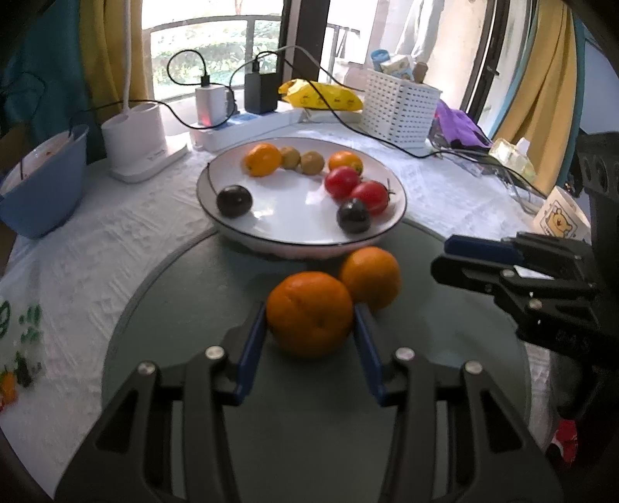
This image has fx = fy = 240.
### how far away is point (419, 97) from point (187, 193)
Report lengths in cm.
33.8

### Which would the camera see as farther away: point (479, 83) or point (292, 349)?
point (479, 83)

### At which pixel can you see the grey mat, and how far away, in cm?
(194, 286), 14.3 centimeters

